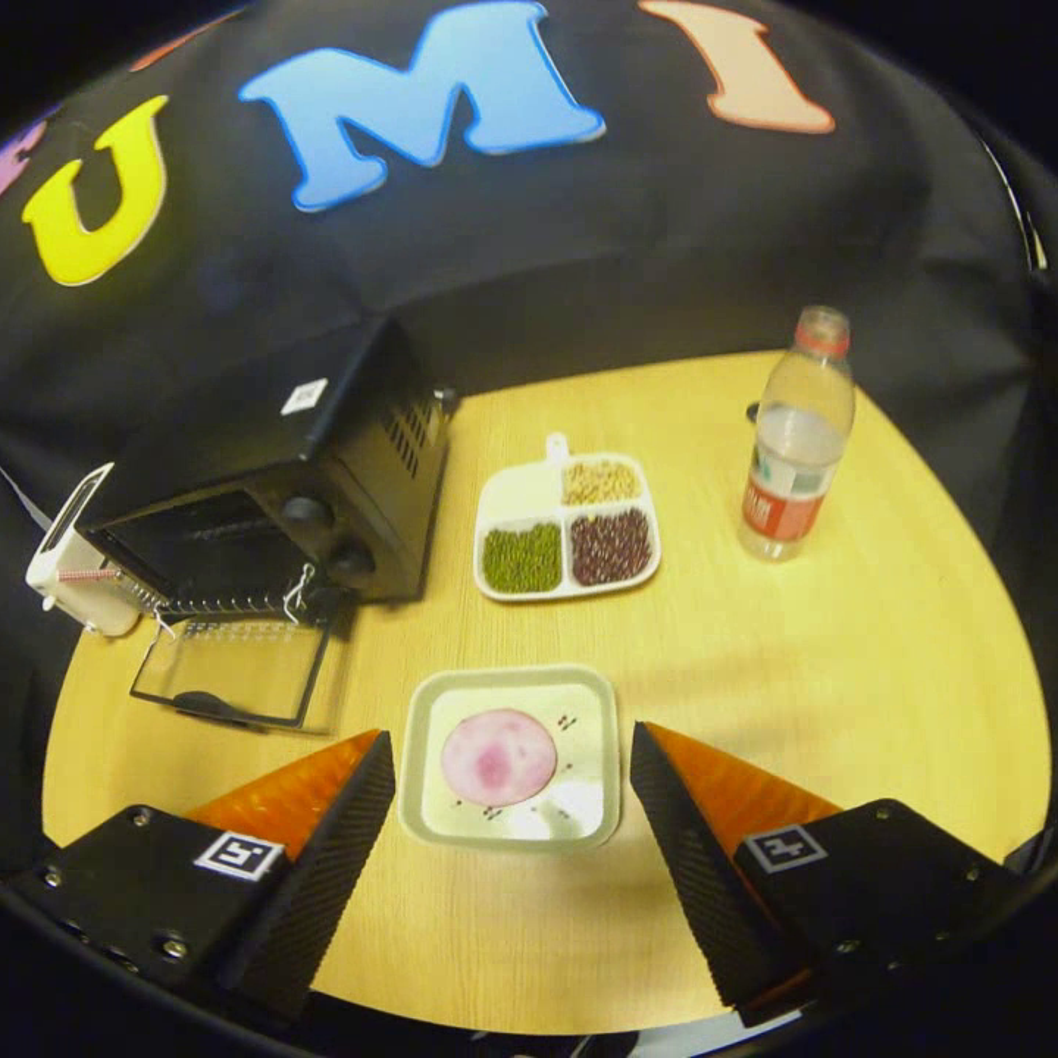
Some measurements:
the depth move for the white plate at (519, 504) to reach the bottle at (805, 409), relative to the camera, is closer
compared to the bottle at (805, 409), the white plate at (519, 504) is more to the left in this shot.
